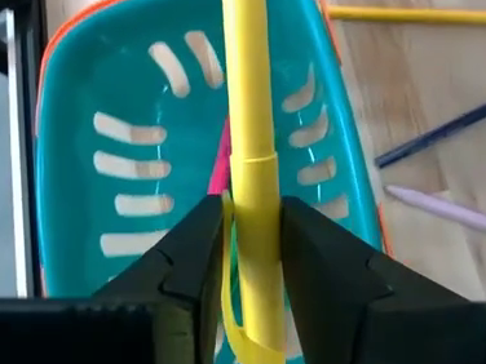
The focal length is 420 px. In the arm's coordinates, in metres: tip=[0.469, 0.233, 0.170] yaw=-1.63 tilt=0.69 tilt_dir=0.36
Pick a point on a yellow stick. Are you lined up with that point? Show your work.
Yellow stick: pixel (241, 50)
Spot straight below the gripper: (258, 217)
Error right in the picture ≈ 0.002 m
Error up in the picture ≈ 0.036 m
Picture right, in the arm's axes = (cos(yaw), sin(yaw)) = (cos(-1.63), sin(-1.63)) = (-0.059, -0.998)
Picture up, in the arm's axes = (-sin(yaw), cos(yaw)) = (0.998, -0.059)
Move = error right × picture right + error up × picture up = 0.002 × (-0.059, -0.998) + 0.036 × (0.998, -0.059) = (0.036, -0.004) m
Target = tip + move = (0.469, 0.233) + (0.036, -0.004) = (0.505, 0.229) m
Distance to move = √(0.036² + (-0.004)²) = 0.036 m
Lined up (within 0.02 m)? 0.036 ≥ 0.02, so no
